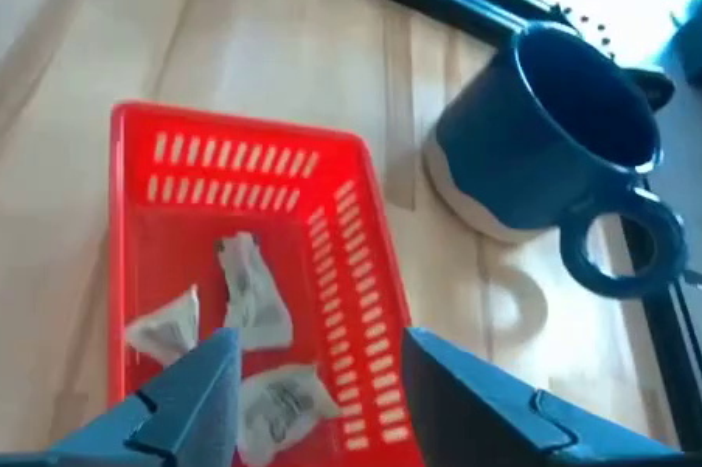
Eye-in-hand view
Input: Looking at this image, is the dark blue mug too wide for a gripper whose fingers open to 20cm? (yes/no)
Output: No
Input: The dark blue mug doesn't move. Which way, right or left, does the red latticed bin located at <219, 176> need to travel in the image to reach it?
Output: Right
